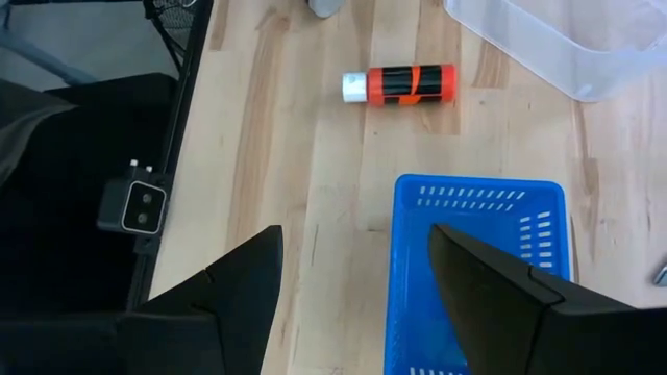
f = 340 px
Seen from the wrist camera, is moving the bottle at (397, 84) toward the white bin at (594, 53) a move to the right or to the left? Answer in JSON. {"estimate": "right"}
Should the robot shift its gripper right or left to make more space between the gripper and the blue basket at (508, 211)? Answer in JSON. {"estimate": "left"}
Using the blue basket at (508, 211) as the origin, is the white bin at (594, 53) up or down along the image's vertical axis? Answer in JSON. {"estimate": "up"}
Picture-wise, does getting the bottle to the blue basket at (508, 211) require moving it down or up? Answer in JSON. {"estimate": "down"}
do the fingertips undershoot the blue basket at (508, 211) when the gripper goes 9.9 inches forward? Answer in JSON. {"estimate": false}
